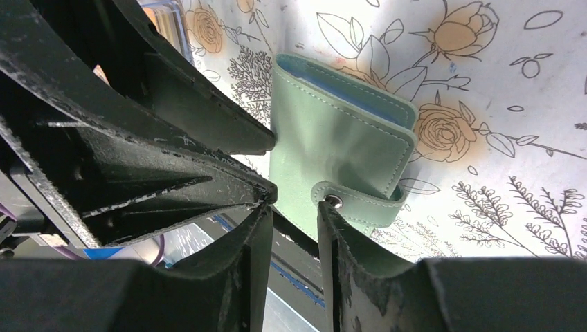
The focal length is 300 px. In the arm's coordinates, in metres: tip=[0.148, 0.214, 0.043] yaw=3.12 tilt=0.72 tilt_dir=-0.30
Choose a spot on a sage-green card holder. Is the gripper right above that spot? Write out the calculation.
Sage-green card holder: at (343, 124)
Spot straight below the gripper: (317, 186)
Error right in the picture ≈ 0.011 m
Error up in the picture ≈ 0.042 m
Picture right, in the arm's axes = (cos(yaw), sin(yaw)) = (cos(3.12), sin(3.12)) = (-1.000, 0.022)
Picture up, in the arm's axes = (-sin(yaw), cos(yaw)) = (-0.022, -1.000)
Move = error right × picture right + error up × picture up = 0.011 × (-1.000, 0.022) + 0.042 × (-0.022, -1.000) = (-0.012, -0.042) m
New position = tip + move = (0.148, 0.214) + (-0.012, -0.042) = (0.136, 0.172) m
Length of the move = √((-0.012)² + (-0.042)²) = 0.044 m
Lined up (within 0.02 m)? 0.044 ≥ 0.02, so no
